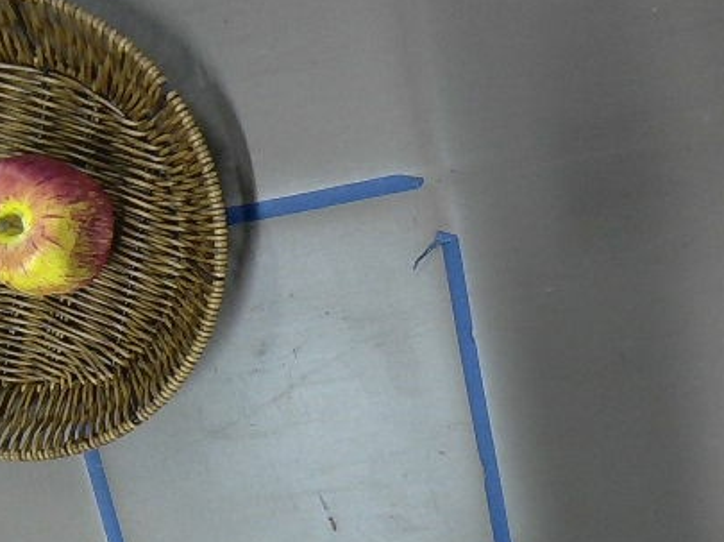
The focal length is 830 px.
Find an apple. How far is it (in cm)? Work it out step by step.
Pixel: (34, 215)
Edge pixels: (34, 154), (34, 294)
Span in pixels = 294 − 154 = 140 px
Actual span ≈ 6.8 cm
Depth = focal length × actual span / span in pixels = 830 × 6.8 / 140 = 40.3 cm
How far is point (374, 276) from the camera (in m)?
0.47
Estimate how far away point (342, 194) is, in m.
0.46
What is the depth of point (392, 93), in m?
0.45
